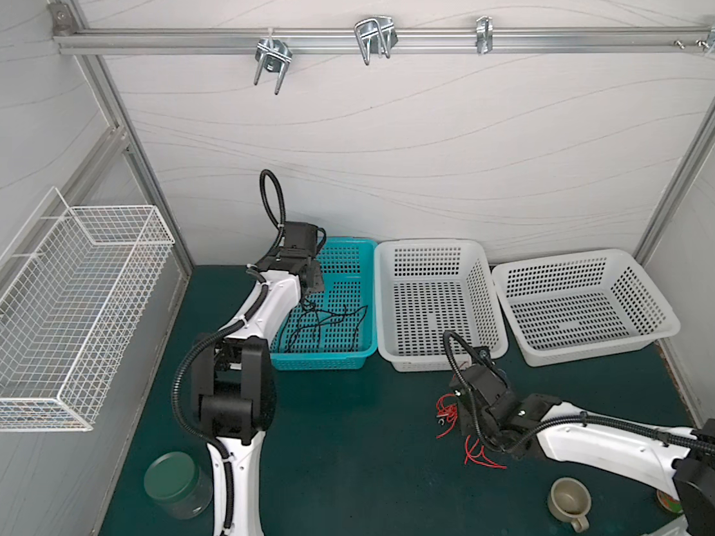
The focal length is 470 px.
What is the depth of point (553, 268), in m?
1.05
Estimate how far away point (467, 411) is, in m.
0.71
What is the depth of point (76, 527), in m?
0.82
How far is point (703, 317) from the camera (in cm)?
101.0
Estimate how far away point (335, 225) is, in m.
1.14
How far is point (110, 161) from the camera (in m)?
0.88
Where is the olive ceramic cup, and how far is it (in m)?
(569, 499), 0.855 m
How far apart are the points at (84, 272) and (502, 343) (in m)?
0.77
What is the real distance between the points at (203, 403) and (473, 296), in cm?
71.0
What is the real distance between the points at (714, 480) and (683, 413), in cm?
61.6
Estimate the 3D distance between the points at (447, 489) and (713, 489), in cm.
50.8
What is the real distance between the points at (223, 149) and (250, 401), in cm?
67.2
